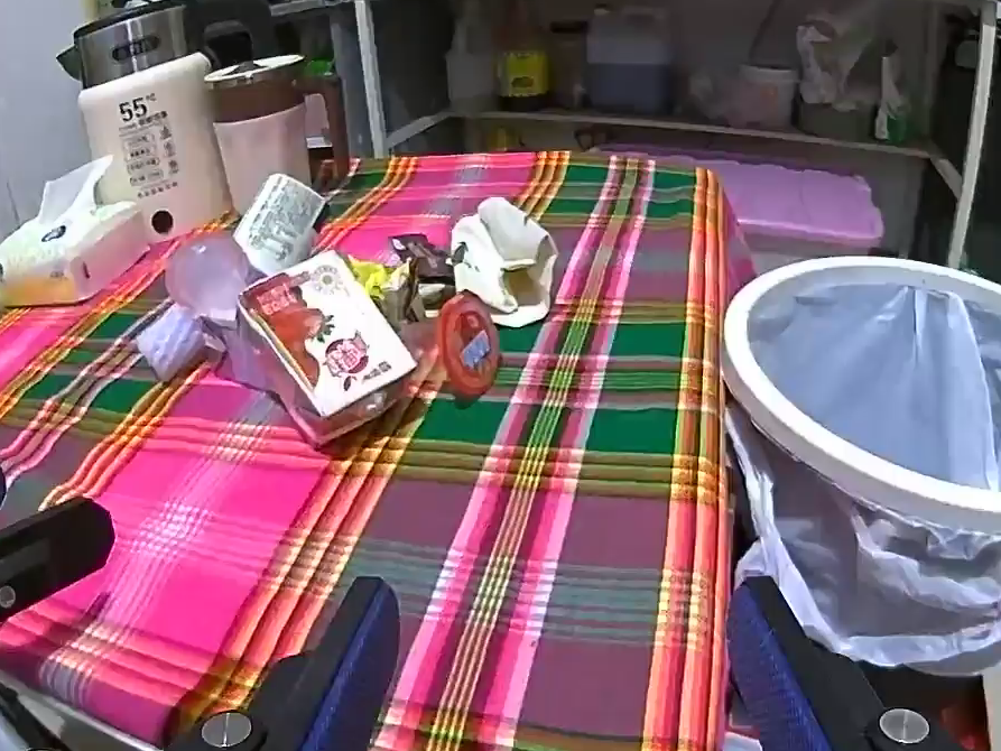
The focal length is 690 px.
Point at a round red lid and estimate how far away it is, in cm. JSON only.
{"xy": [469, 341], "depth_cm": 31.4}
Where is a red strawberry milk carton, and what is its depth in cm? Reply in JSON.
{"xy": [328, 346], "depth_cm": 28.2}
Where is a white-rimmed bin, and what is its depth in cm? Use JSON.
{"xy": [934, 408], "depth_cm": 42.6}
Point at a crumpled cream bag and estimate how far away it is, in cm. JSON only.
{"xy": [508, 257], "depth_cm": 39.4}
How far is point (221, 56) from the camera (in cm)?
57.9
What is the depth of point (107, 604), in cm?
22.2
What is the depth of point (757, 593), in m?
0.11
